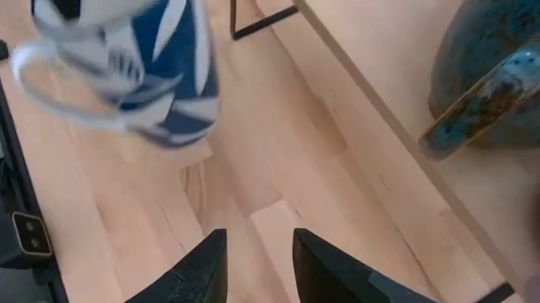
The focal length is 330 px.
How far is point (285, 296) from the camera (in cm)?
32.6
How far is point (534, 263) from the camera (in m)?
0.19
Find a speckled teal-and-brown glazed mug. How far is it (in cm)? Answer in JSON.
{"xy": [494, 82], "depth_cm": 11.4}
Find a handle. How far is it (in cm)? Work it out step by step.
Position in the image: (526, 71)
Edge pixels: (480, 79), (507, 113)
Span in pixels = sqrt((507 - 480)^2 + (113 - 79)^2) = 43 px
Physical span: about 1.5 cm
Depth = focal length * physical span / span in pixels = 330 * 1.5 / 43 = 11.5 cm
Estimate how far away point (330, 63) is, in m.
0.40
